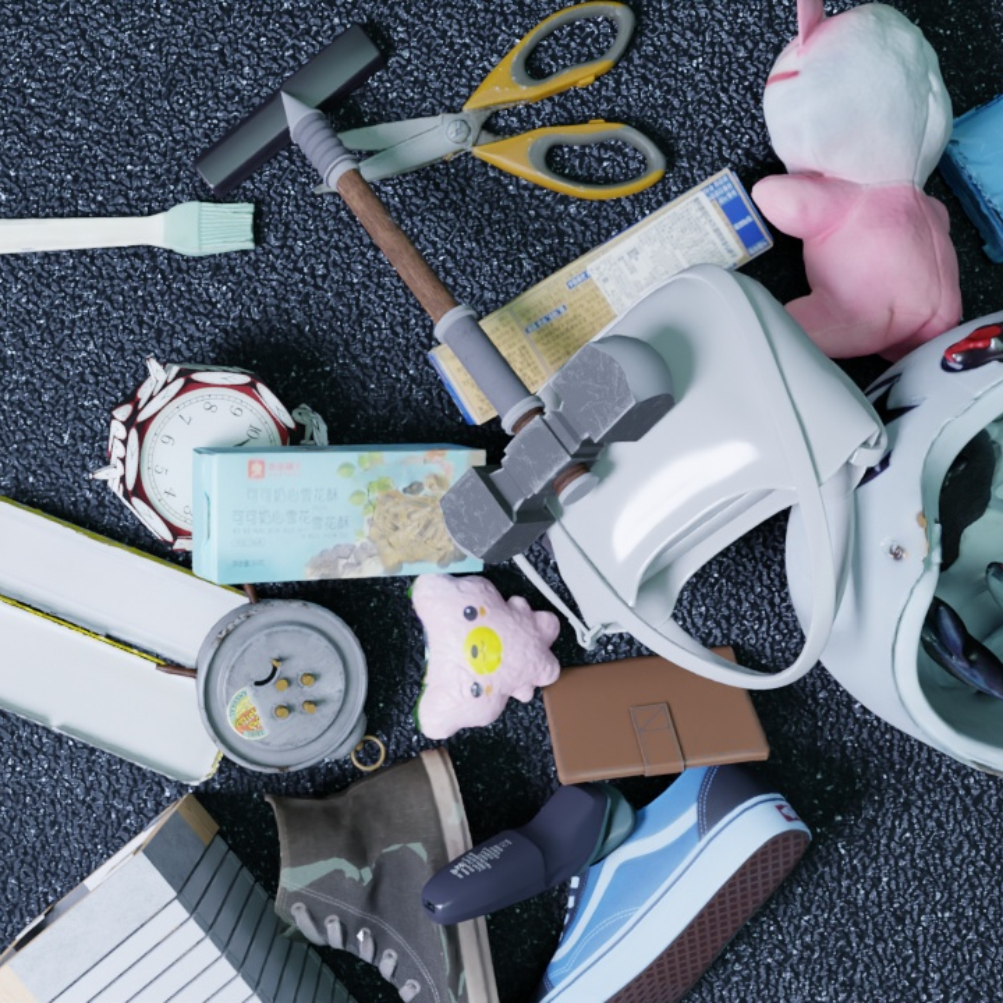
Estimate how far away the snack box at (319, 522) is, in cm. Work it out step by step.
Edge pixels: (192, 469), (484, 463)
Physical size parallel to the image plane ~ 17.2 cm
Size in pixels = sqrt((484 - 192)**2 + (469 - 463)**2) = 292 px
Focal length ~ 1280 px
Distance from the camera = focal length * physical size / size in pixels = 1280 * 17.2 / 292 = 75.4 cm
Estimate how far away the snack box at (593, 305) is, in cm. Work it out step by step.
Edge pixels: (447, 393), (753, 205)
Physical size parallel to the image plane ~ 21.7 cm
Size in pixels = sqrt((753 - 447)**2 + (393 - 205)**2) = 359 px
Distance from the camera = focal length * physical size / size in pixels = 1280 * 21.7 / 359 = 77.4 cm
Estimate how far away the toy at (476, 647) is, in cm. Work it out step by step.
Edge pixels: (444, 574), (444, 740)
Physical size parallel to the image plane ~ 10.1 cm
Size in pixels = 740 - 574 = 166 px
Distance from the camera = focal length * physical size / size in pixels = 1280 * 10.1 / 166 = 77.9 cm
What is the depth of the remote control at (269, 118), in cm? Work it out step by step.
Edge pixels: (206, 182), (374, 38)
Physical size parallel to the image plane ~ 13.9 cm
Size in pixels = sqrt((374 - 206)**2 + (182 - 38)**2) = 221 px
Distance from the camera = focal length * physical size / size in pixels = 1280 * 13.9 / 221 = 80.5 cm
